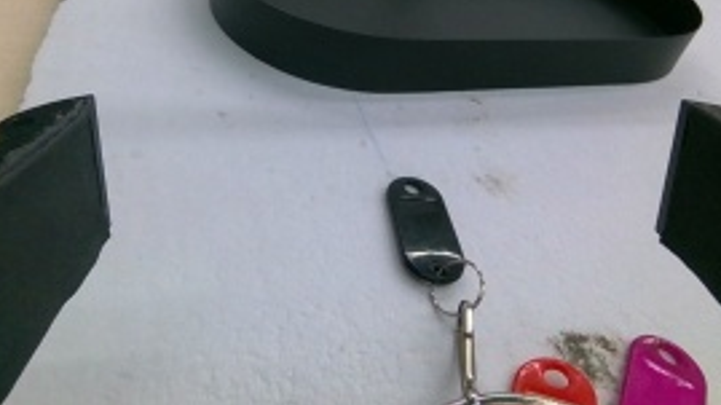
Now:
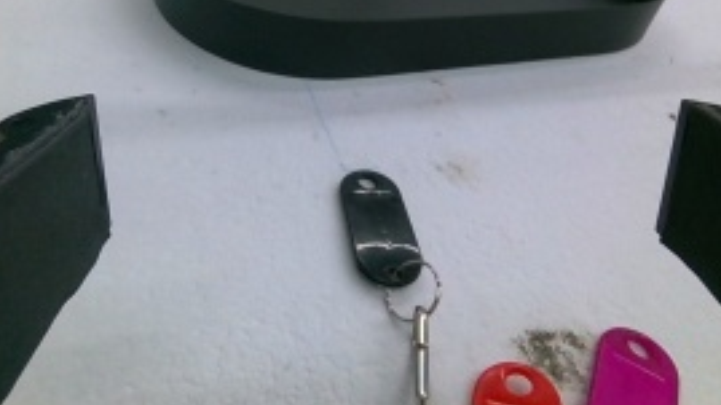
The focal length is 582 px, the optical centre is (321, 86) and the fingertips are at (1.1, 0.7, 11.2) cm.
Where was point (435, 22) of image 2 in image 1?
[476, 44]
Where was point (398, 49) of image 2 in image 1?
[440, 68]
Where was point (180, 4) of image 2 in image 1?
[238, 15]
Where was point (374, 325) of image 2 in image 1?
[420, 317]
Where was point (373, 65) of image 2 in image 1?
[417, 82]
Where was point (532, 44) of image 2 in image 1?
[566, 70]
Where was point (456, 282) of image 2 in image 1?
[496, 285]
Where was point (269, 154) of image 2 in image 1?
[321, 157]
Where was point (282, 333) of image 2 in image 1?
[336, 318]
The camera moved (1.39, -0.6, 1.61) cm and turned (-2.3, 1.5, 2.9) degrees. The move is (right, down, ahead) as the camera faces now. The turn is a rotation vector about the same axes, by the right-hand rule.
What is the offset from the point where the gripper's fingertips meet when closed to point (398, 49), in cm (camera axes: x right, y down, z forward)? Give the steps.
Match in image 1: (440, 68)
Lens distortion: small
Without the rotation = (440, 68) rotated by (2.3, -1.5, -2.9) degrees = (423, 39)
Parallax in x = 423 - 398 = 25 px
Pixels from centre = 423 - 321 = 102 px
Depth = (focal length · move right - pixels from centre · move ahead) / parallax = (582 · 1.39 - 102 · 1.61) / 25 = (808.98 - 164.22) / 25 = 644.76 / 25 = 25.8 cm
Right of the camera = (x - centre x) · depth / focal length = (398 - 321) · 25.8 / 582 = 3.4 cm
Down from the camera = (y - centre y) · depth / focal length = (49 - 86) · 25.8 / 582 = -1.6 cm
Offset = (right, down, depth) - fingertips = (3.4, -1.6, 25.8) - (1.1, 0.7, 11.2) = (2.3, -2.3, 14.6) cm
Between the fingers? no
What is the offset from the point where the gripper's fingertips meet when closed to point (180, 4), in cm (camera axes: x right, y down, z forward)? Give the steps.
Match in image 1: (238, 15)
Lens distortion: small
Without the rotation = (238, 15) rotated by (2.3, -1.5, -2.9) degrees = (218, -4)
Parallax in x = 218 - 180 = 38 px
Pixels from centre = 218 - 321 = -103 px
Depth = (focal length · move right - pixels from centre · move ahead) / parallax = (582 · 1.39 - (-103) · 1.61) / 38 = (808.98 - (-165.83)) / 38 = 974.81 / 38 = 25.7 cm
Right of the camera = (x - centre x) · depth / focal length = (180 - 321) · 25.7 / 582 = -6.2 cm
Down from the camera = (y - centre y) · depth / focal length = (4 - 86) · 25.7 / 582 = -3.6 cm
Offset = (right, down, depth) - fingertips = (-6.2, -3.6, 25.7) - (1.1, 0.7, 11.2) = (-7.3, -4.3, 14.5) cm
Between the fingers? no
